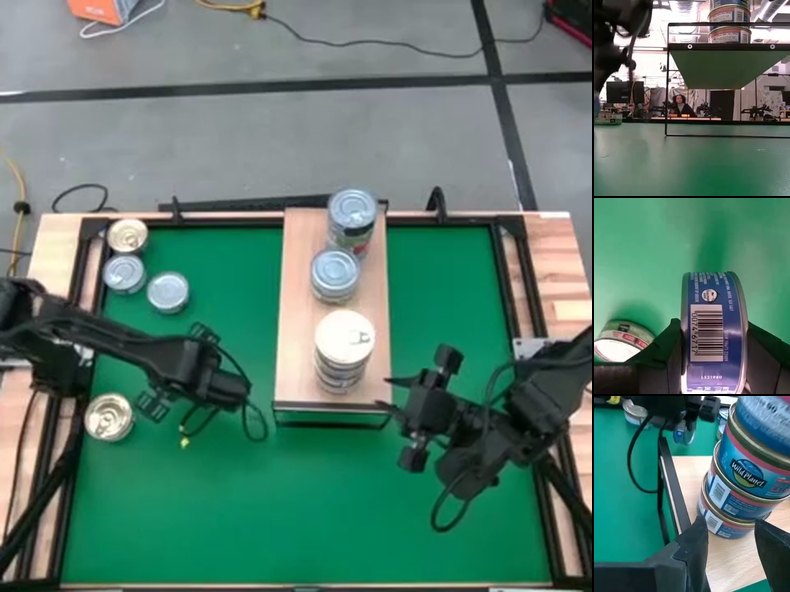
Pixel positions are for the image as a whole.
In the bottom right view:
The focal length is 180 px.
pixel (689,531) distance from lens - 8.6 centimeters
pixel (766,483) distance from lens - 12.1 centimeters
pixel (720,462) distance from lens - 14.4 centimeters
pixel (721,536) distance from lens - 20.6 centimeters
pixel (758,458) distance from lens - 11.0 centimeters
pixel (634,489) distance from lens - 40.8 centimeters
